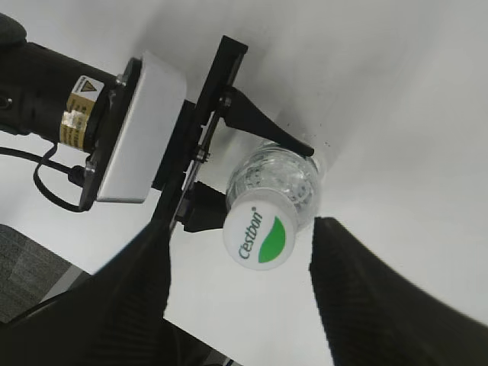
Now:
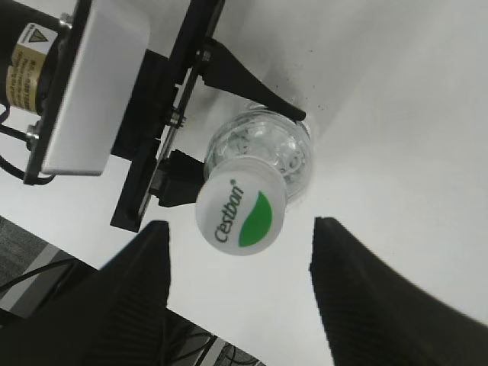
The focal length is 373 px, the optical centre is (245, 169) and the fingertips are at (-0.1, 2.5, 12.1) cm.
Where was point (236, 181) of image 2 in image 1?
[256, 208]
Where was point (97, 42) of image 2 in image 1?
[146, 96]
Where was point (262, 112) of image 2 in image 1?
[275, 149]
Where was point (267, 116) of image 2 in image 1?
[279, 153]
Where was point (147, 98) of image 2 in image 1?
[178, 138]
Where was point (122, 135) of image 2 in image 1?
[160, 169]
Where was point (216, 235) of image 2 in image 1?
[239, 252]
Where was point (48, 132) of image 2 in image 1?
[104, 166]
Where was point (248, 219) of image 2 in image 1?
[266, 240]
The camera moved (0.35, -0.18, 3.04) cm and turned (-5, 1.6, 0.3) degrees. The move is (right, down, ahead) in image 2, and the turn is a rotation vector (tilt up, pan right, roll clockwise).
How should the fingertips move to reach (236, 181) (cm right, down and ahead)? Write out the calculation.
In image 1: (256, 208)
Lens distortion: small
Without the rotation = (256, 208) rotated by (5, -1.6, -0.3) degrees = (246, 175)
Disparity in x = 246 − 236 = 10 px
Pixels from centre = 246 − 245 = 1 px
Depth = (focal length × move right − pixels from centre × move ahead) / disparity = (373 × 0.35 − 1 × 3.04) / 10 = (130.55 − 3.04) / 10 = 127.51 / 10 = 12.8 cm
Right of the camera = (x − centre x) × depth / focal length = (236 − 245) × 12.8 / 373 = -0.3 cm
Down from the camera = (y − centre y) × depth / focal length = (181 − 169) × 12.8 / 373 = 0.4 cm
Offset = (right, down, depth) − fingertips = (-0.3, 0.4, 12.8) − (-0.1, 2.5, 12.1) = (-0.2, -2.1, 0.7) cm
Would closing now pinch that exact spot? no
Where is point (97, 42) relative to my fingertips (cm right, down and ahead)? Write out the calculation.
In image 1: (146, 96)
Lens distortion: small
Without the rotation = (146, 96) rotated by (5, -1.6, -0.3) degrees = (132, 61)
Disparity in x = 132 − 97 = 35 px
Pixels from centre = 132 − 245 = -113 px
Depth = (focal length × move right − pixels from centre × move ahead) / disparity = (373 × 0.35 − (-113) × 3.04) / 35 = (130.55 − (-343.52)) / 35 = 474.07 / 35 = 13.5 cm
Right of the camera = (x − centre x) × depth / focal length = (97 − 245) × 13.5 / 373 = -5.4 cm
Down from the camera = (y − centre y) × depth / focal length = (42 − 169) × 13.5 / 373 = -4.6 cm
Offset = (right, down, depth) − fingertips = (-5.4, -4.6, 13.5) − (-0.1, 2.5, 12.1) = (-5.3, -7.1, 1.4) cm
Would closing now pinch that exact spot? no
